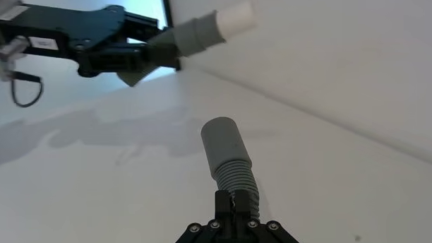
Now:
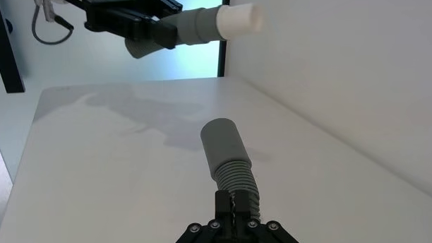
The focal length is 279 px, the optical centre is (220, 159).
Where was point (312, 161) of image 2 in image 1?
[288, 144]
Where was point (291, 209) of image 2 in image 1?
[277, 202]
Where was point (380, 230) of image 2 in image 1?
[365, 203]
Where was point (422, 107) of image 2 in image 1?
[382, 69]
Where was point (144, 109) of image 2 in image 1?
[108, 126]
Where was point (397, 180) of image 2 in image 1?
[373, 145]
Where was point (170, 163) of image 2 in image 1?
[147, 181]
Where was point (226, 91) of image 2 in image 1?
[189, 86]
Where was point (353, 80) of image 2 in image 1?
[310, 52]
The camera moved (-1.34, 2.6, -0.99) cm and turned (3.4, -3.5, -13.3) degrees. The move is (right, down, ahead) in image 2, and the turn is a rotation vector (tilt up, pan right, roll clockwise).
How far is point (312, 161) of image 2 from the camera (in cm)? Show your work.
Same point in image 1: (288, 144)
Lens distortion: small
Without the rotation = (288, 144) rotated by (-3.4, 3.5, 13.3) degrees = (306, 179)
Disparity in y = 179 − 161 = 18 px
Pixels from centre = 179 − 159 = 20 px
Depth = (focal length × move down − pixels from centre × move ahead) / disparity = (279 × 2.6 − 20 × (-0.99)) / 18 = (725.4 − (-19.8)) / 18 = 745.2 / 18 = 41.4 cm
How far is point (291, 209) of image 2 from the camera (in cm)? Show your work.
Same point in image 1: (277, 202)
Lens distortion: small
Without the rotation = (277, 202) rotated by (-3.4, 3.5, 13.3) degrees = (282, 234)
Disparity in y = 234 − 209 = 25 px
Pixels from centre = 234 − 159 = 75 px
Depth = (focal length × move down − pixels from centre × move ahead) / disparity = (279 × 2.6 − 75 × (-0.99)) / 25 = (725.4 − (-74.25)) / 25 = 799.65 / 25 = 32.0 cm
